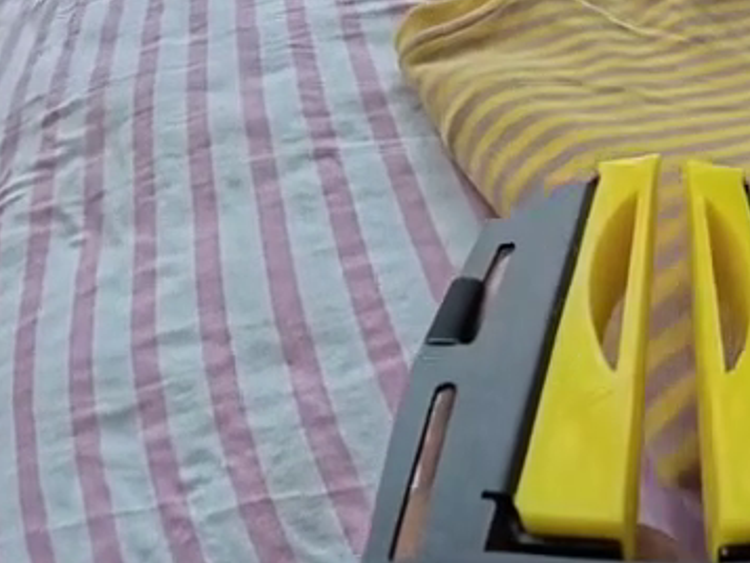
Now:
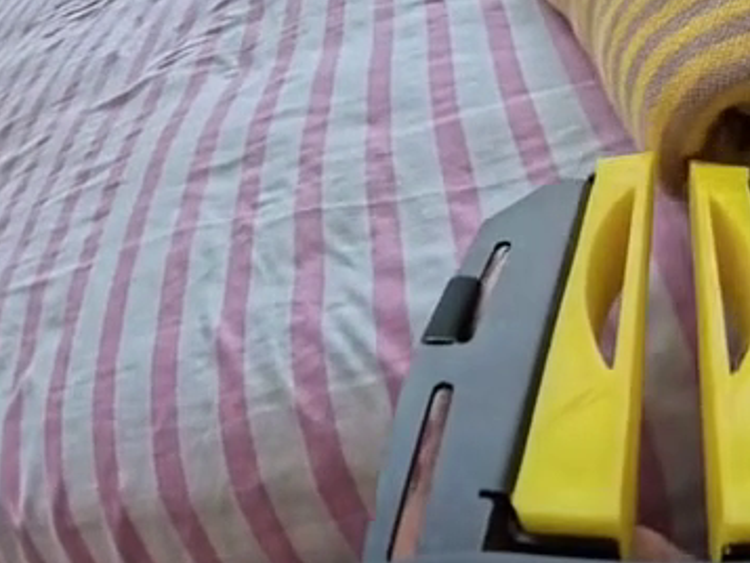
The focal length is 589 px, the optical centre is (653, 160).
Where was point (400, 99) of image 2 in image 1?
[319, 324]
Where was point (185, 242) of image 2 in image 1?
[108, 530]
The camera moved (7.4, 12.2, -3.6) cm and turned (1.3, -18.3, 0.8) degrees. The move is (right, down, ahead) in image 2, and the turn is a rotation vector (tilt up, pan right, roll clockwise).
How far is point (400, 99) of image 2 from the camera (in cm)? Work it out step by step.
Match in image 1: (319, 324)
Lens distortion: too large to triangulate
Depth ≈ 32.3 cm
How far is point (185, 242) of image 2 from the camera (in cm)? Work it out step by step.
Match in image 1: (108, 530)
Lens distortion: too large to triangulate
Depth ≈ 25.0 cm
